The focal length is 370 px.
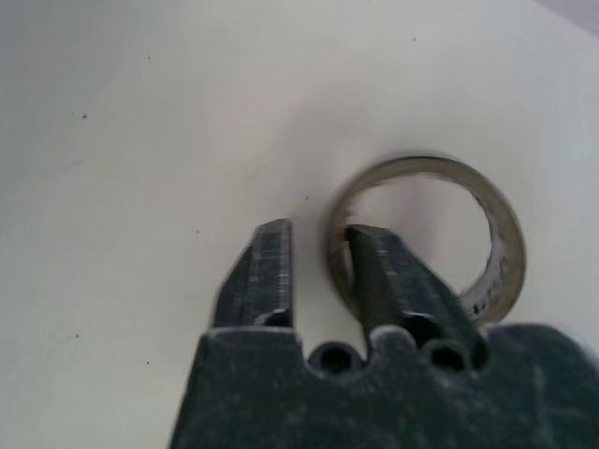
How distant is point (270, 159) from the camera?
11.7cm

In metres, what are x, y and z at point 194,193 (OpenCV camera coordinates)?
(-0.031, -0.009, 0.112)

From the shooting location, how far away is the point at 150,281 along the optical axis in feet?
0.348

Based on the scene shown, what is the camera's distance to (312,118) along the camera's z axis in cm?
12.1

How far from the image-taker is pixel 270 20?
0.124m

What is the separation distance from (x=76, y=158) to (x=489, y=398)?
11.6 cm

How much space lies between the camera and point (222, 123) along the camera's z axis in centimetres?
11.7

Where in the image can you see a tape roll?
(467,234)

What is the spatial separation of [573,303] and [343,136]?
3.64 inches

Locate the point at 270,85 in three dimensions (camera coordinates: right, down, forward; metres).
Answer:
(-0.009, -0.045, 0.121)

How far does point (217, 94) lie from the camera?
118mm

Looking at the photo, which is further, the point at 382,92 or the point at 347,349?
the point at 382,92

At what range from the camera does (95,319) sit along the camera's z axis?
4.07 inches

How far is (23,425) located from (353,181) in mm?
114

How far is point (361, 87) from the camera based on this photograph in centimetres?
12.6

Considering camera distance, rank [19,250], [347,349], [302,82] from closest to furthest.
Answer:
1. [347,349]
2. [19,250]
3. [302,82]

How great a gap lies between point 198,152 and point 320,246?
47 mm

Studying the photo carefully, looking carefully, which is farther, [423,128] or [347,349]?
[423,128]
